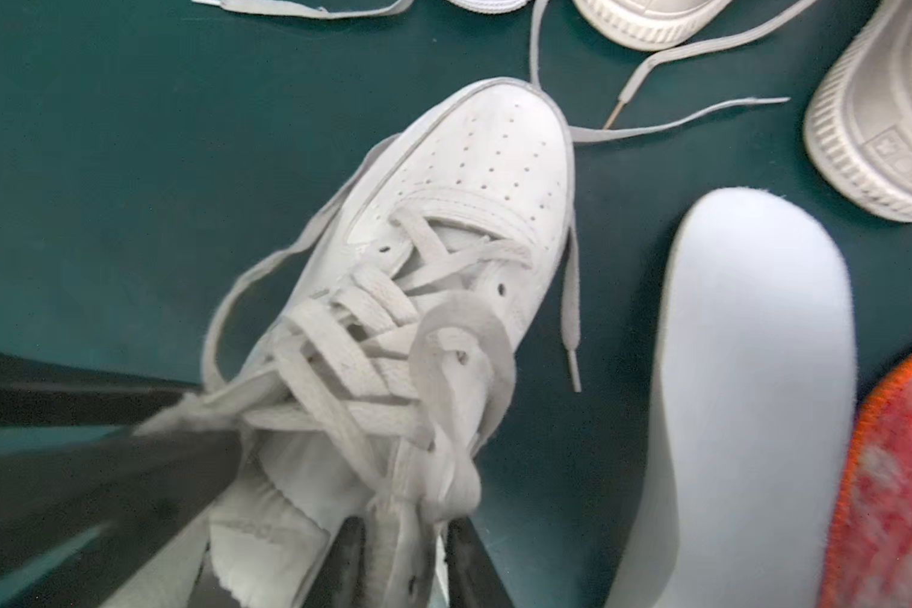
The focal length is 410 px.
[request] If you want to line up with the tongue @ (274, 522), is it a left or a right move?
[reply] The answer is left.
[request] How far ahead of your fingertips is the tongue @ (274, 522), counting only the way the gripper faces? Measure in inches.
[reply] The tongue @ (274, 522) is 0.4 inches ahead.
